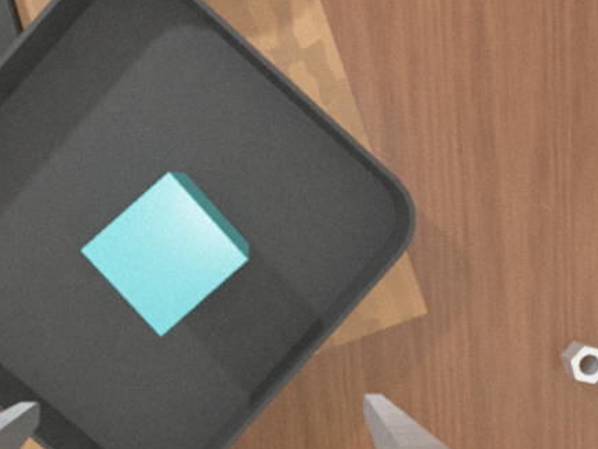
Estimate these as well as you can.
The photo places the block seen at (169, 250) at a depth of 19 cm.
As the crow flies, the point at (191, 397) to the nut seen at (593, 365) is 19 cm.
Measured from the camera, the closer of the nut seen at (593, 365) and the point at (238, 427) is the point at (238, 427).
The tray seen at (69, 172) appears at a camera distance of 22 cm.
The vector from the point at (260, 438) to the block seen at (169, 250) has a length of 11 cm.
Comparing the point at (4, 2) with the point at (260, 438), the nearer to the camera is the point at (4, 2).
